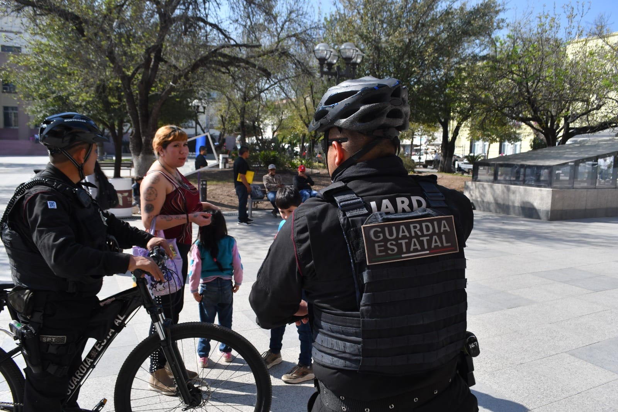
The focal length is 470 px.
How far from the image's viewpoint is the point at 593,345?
14.1 ft

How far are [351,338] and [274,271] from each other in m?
0.35

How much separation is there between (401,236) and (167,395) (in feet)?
6.33

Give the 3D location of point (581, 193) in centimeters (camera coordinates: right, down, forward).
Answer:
(723, -33, 1254)

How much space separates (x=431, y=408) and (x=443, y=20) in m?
19.4

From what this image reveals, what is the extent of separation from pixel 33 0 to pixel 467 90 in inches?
543

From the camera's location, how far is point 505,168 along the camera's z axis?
13656mm

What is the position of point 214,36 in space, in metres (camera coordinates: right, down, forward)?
(-2.56, -4.61, 12.86)

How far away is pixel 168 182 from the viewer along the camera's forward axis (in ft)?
11.3

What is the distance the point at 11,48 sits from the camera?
136ft

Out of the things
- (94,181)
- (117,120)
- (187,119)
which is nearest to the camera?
(94,181)

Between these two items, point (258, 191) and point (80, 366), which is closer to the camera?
point (80, 366)

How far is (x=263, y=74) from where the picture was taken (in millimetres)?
13789

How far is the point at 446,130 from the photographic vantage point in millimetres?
30062

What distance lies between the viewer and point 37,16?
39.1 feet

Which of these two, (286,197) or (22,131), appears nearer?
(286,197)

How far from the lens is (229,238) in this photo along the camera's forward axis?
3.83 metres

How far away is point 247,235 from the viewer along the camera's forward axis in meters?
9.59

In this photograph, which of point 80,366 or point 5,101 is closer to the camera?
point 80,366

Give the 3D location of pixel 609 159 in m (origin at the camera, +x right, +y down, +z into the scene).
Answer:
(8.33, -1.28, 13.08)

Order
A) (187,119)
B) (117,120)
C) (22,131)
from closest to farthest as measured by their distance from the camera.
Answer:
1. (117,120)
2. (187,119)
3. (22,131)

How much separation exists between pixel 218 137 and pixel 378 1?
154ft

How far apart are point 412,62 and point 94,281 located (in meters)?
18.1
